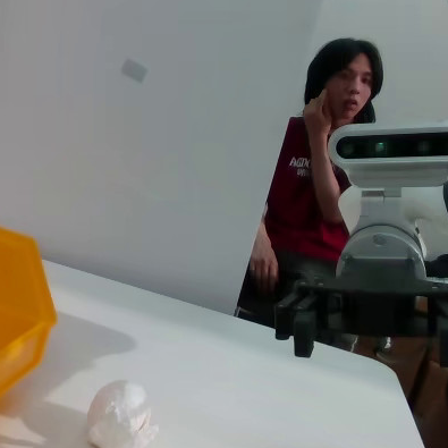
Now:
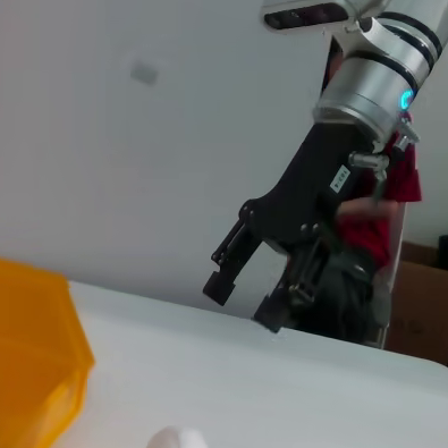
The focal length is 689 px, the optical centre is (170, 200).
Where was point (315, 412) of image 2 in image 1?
[256, 390]
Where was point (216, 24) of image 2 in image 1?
[201, 32]
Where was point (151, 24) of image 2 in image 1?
[142, 26]
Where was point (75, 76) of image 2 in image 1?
[67, 69]
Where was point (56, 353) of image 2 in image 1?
[22, 309]
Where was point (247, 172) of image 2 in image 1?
[220, 172]
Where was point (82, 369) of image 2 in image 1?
[44, 323]
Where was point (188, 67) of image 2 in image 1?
[173, 69]
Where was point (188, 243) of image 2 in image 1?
[160, 233]
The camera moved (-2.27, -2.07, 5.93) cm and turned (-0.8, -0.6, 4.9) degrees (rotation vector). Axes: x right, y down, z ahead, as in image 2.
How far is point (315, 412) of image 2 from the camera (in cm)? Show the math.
In image 1: (256, 390)
Lens distortion: small
With the camera's turn undone = (256, 390) rotated by (0.8, 0.6, -4.9) degrees = (278, 372)
Parallax in y = 372 - 412 = -40 px
Pixels from centre = 372 - 200 = 172 px
Depth = (focal length * move down - pixels from centre * move ahead) / parallax = (689 * (-2.07) - 172 * 5.93) / (-40) = (-1426.23 - 1019.96) / (-40) = -2446.19 / (-40) = 61.2 cm
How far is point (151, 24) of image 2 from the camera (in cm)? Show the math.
In image 1: (142, 26)
Lens distortion: small
With the camera's turn undone = (142, 26) rotated by (0.8, 0.6, -4.9) degrees = (134, 19)
Parallax in x = 134 - 151 = -17 px
Pixels from centre = 134 - 170 = -36 px
Depth = (focal length * move right - pixels from centre * move ahead) / parallax = (689 * (-2.27) - (-36) * 5.93) / (-17) = (-1564.03 - (-213.48)) / (-17) = -1350.55 / (-17) = 79.4 cm
